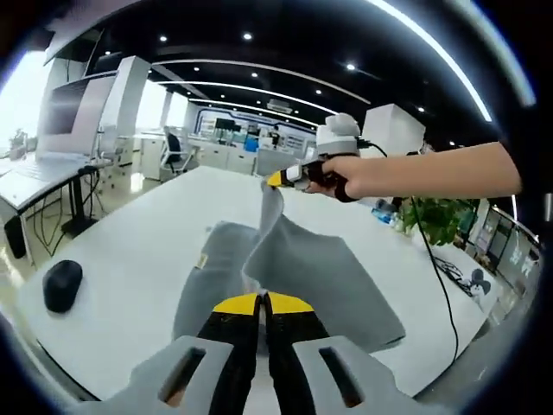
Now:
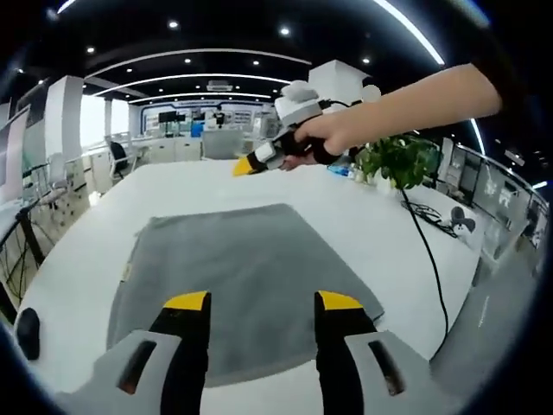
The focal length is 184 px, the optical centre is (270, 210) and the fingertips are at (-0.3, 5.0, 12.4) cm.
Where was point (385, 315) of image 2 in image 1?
[406, 337]
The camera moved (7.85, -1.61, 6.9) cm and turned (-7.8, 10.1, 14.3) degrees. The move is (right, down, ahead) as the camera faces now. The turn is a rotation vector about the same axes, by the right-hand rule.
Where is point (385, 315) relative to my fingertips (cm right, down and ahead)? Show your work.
In image 1: (406, 337)
Lens distortion: too large to triangulate
Depth by eye ≈ 19.5 cm
Right of the camera ≈ 16.9 cm
Down from the camera ≈ 15.2 cm
Offset = (right, down, depth) - fingertips = (16.9, 15.2, 19.5) - (-0.3, 5.0, 12.4) = (17.2, 10.2, 7.1) cm
Would closing now pinch that exact spot? no
